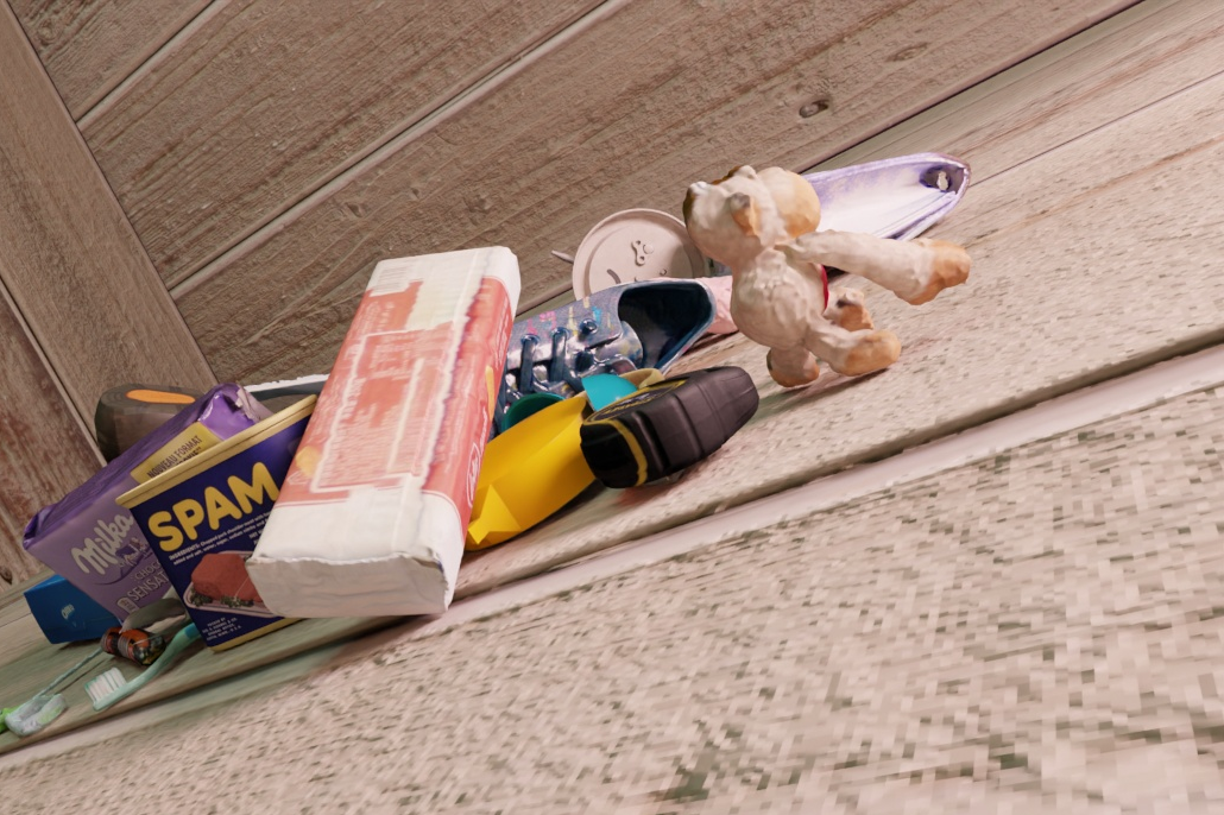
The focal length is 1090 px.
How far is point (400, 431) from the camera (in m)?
0.461
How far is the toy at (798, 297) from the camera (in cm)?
45.0
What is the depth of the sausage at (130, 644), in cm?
66.2
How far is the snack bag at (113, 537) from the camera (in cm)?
65.5
